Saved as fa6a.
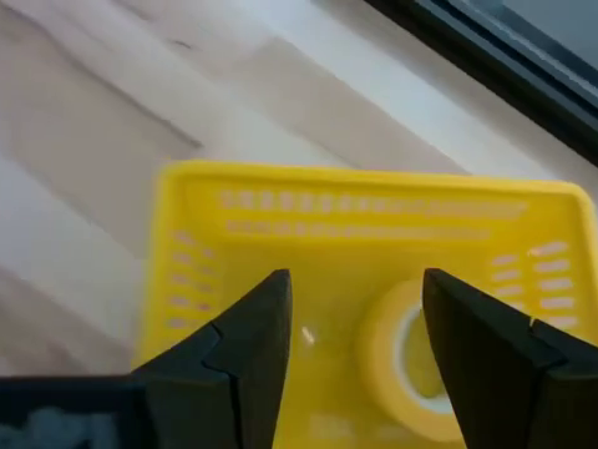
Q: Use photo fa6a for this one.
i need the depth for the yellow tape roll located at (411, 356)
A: 6.6 inches
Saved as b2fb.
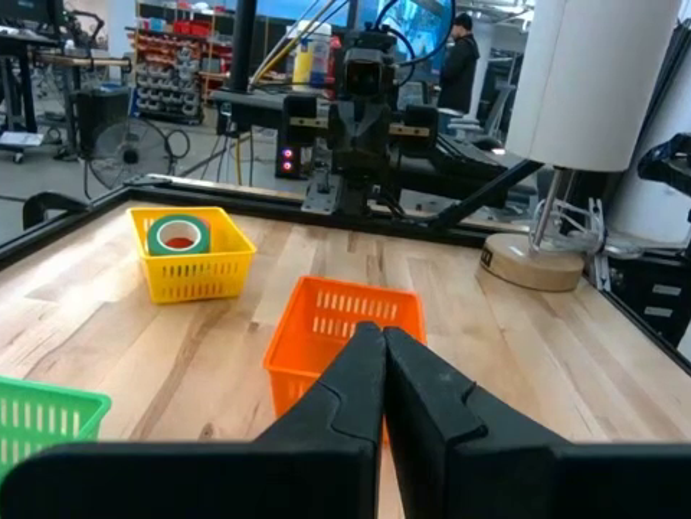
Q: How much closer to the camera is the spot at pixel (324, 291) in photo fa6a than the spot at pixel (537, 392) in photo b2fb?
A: 9.5 inches
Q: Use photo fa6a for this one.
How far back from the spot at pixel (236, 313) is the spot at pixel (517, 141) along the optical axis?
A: 5.8 inches
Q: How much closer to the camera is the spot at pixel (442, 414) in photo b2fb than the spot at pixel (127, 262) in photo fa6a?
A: 4.7 inches
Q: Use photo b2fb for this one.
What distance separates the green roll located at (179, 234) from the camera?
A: 19.3 inches
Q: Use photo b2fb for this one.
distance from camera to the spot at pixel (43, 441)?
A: 10.7 inches
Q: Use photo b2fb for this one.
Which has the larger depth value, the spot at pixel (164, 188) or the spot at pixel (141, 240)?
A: the spot at pixel (164, 188)
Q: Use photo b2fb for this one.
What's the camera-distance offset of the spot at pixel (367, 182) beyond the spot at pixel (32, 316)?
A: 12.6 inches
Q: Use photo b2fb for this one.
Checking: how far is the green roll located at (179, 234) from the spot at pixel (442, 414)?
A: 18.4 inches
